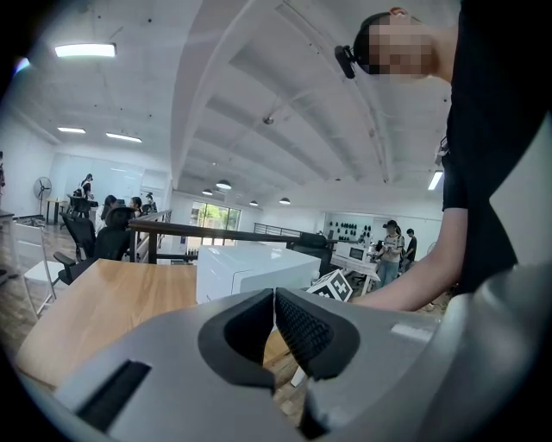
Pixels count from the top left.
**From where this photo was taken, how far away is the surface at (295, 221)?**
About 5.42 m.

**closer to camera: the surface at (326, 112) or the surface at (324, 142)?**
The surface at (326, 112).

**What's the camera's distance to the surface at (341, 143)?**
About 2.98 m.

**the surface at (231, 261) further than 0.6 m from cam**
No.

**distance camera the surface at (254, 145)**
About 3.67 m.

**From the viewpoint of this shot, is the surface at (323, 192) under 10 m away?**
Yes.

